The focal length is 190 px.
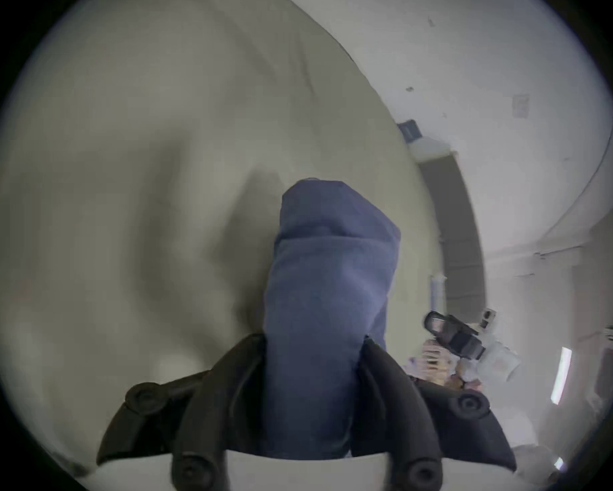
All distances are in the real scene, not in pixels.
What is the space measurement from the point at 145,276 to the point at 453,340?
1.186 feet

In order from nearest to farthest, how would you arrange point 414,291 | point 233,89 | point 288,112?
1. point 233,89
2. point 288,112
3. point 414,291

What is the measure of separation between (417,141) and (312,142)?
4.232ft

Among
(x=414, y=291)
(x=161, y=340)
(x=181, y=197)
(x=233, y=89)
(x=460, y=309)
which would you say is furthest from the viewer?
(x=460, y=309)

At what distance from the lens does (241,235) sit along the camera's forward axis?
119 millimetres

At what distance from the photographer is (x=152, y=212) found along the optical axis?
0.08 meters

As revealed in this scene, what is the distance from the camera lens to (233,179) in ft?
0.39

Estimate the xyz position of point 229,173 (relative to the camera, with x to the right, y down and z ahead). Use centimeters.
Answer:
(-5.2, -4.9, 11.6)

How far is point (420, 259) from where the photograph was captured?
559mm

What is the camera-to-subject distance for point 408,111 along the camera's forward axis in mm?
839

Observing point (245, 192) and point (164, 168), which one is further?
point (245, 192)

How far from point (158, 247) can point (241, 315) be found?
64mm

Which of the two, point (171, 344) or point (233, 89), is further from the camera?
point (233, 89)

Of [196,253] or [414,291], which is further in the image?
[414,291]

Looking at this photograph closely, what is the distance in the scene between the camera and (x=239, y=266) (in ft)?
0.38

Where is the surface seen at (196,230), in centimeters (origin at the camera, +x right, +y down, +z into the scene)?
(-6.3, -0.9, 9.7)

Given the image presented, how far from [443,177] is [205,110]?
1.42 meters

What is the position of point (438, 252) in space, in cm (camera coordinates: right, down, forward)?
(74.6, 3.6, 91.1)

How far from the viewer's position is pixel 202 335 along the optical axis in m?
0.09

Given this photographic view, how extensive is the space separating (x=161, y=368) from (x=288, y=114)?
231 millimetres

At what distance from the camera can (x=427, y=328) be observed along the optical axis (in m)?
0.24

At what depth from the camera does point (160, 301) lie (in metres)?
0.08

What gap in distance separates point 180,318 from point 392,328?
1.122ft
